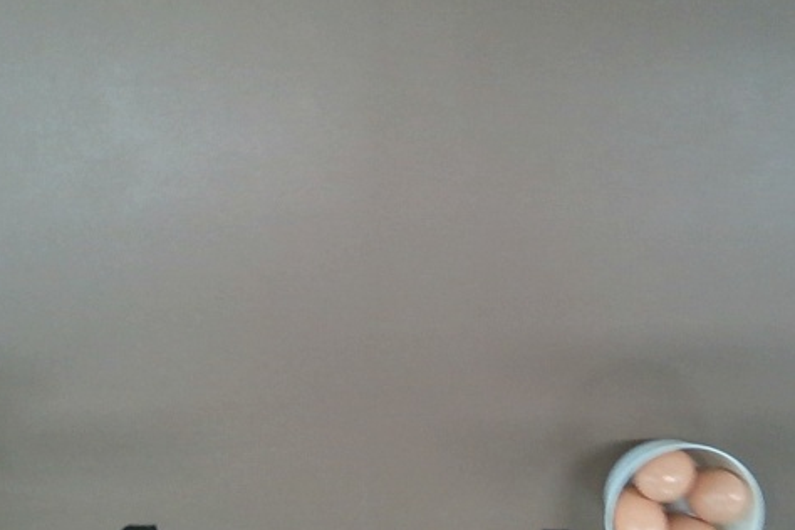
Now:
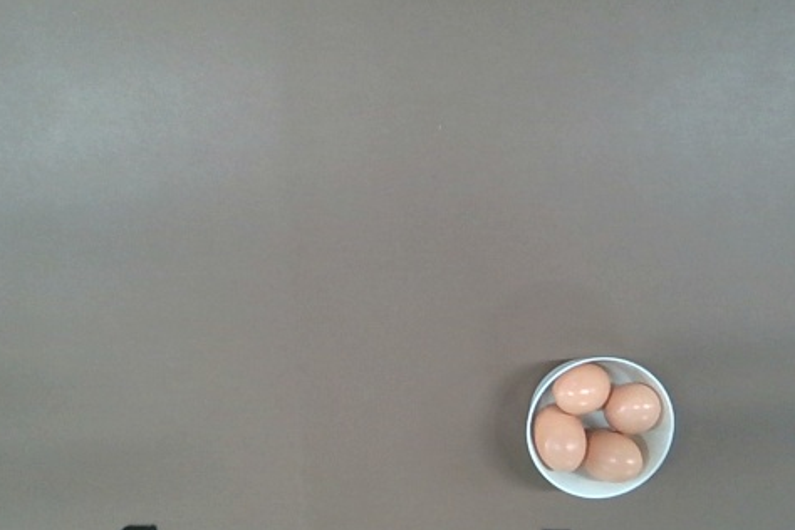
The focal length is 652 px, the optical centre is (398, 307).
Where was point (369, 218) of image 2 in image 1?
[451, 291]
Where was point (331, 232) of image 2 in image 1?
[410, 303]
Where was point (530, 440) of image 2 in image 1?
[609, 523]
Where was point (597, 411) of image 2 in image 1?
[681, 499]
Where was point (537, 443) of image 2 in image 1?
[616, 527]
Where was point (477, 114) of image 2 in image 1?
[566, 189]
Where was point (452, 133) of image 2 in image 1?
[539, 207]
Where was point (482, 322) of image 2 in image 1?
[562, 400]
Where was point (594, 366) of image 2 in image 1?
[680, 452]
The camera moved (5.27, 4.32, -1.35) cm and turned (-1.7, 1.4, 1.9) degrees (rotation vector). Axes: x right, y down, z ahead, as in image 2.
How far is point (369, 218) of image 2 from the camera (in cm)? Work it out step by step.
In image 1: (451, 291)
Lens distortion: small
With the camera's turn undone = (451, 291) rotated by (1.7, -1.4, -1.9) degrees = (434, 270)
Disparity in x = 434 - 369 = 65 px
Pixels from centre = 434 - 398 = 36 px
Depth = (focal length × move right - pixels from centre × move ahead) / disparity = (652 × 5.27 - 36 × (-1.35)) / 65 = (3436.04 - (-48.6)) / 65 = 3484.64 / 65 = 53.6 cm
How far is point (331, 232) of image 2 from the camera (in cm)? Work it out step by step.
In image 1: (410, 303)
Lens distortion: small
With the camera's turn undone = (410, 303) rotated by (1.7, -1.4, -1.9) degrees = (394, 284)
Disparity in x = 394 - 331 = 63 px
Pixels from centre = 394 - 398 = -4 px
Depth = (focal length × move right - pixels from centre × move ahead) / disparity = (652 × 5.27 - (-4) × (-1.35)) / 63 = (3436.04 - 5.4) / 63 = 3430.64 / 63 = 54.5 cm
